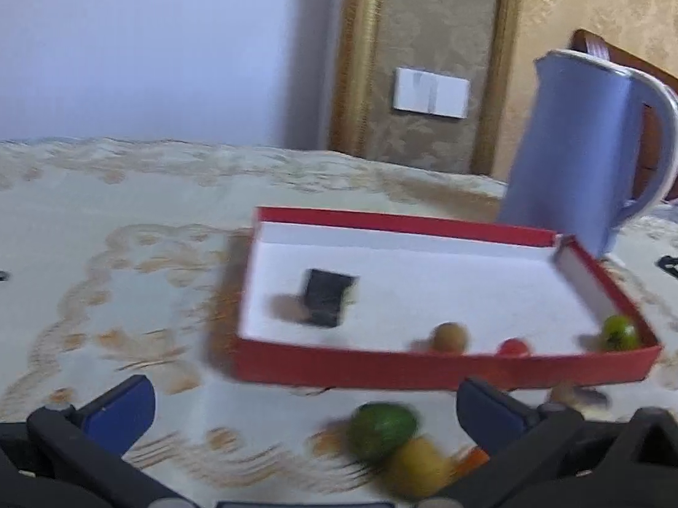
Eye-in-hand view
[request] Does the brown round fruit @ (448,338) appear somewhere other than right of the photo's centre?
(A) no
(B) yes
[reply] A
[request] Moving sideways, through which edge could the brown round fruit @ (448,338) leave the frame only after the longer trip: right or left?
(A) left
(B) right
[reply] A
